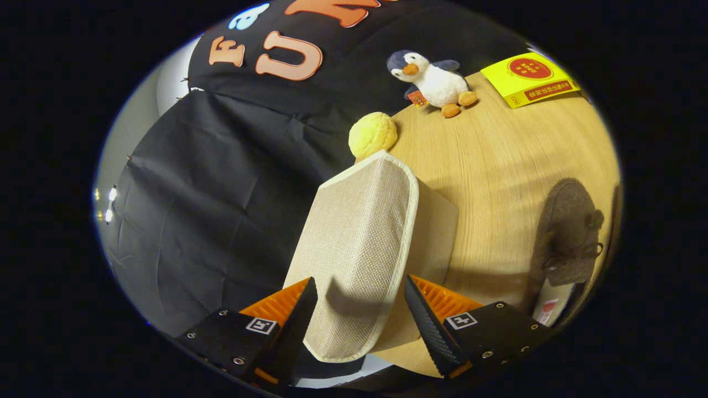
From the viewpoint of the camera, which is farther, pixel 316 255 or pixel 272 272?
pixel 272 272

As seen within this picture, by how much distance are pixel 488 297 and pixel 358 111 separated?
2.974 feet

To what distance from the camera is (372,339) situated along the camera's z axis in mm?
122

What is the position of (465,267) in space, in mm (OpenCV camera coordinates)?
(154, 102, 218)

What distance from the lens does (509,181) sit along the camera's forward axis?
0.201 m

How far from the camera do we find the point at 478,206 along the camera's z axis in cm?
23.9

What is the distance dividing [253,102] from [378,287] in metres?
1.112

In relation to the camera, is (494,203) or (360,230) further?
(494,203)

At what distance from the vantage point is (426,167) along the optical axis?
37.1 cm

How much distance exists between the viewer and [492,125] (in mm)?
241

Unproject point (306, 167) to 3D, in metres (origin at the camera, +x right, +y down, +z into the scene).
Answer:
(-0.274, -0.232, 0.890)

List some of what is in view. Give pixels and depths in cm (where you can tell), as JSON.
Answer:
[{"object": "yellow knobbly ball", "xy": [372, 134], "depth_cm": 45.6}, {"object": "beige woven storage box", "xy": [437, 237], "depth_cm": 21.1}, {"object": "plush penguin", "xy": [433, 80], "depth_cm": 28.0}, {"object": "flat yellow carton", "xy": [528, 77]}, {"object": "grey-brown felt shoe", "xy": [569, 232]}, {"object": "cream-trimmed lid", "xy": [359, 232], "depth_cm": 15.1}]

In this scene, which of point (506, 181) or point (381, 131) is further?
point (381, 131)

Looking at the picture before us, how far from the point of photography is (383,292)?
14.0 cm

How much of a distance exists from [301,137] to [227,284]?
0.884 meters

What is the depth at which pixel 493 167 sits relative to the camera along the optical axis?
0.755ft

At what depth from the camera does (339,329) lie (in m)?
0.118

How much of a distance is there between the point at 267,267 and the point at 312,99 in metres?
0.924
